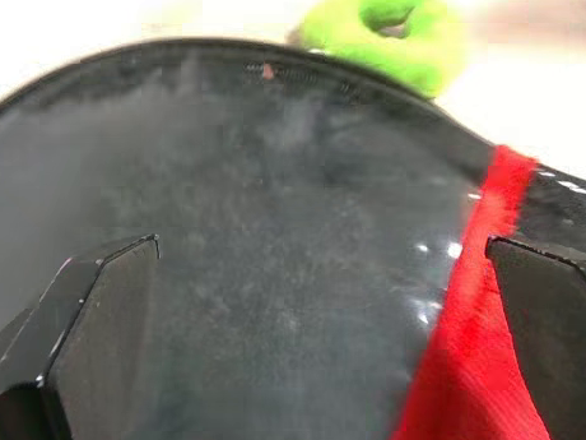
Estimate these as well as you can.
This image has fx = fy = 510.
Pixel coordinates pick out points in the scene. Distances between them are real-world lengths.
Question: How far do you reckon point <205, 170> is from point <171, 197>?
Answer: 16 millimeters

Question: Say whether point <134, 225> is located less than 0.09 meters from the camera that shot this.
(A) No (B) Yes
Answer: (A) No

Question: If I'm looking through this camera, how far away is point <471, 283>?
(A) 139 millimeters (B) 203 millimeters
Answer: (A) 139 millimeters

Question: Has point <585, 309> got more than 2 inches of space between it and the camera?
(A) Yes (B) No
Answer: (A) Yes

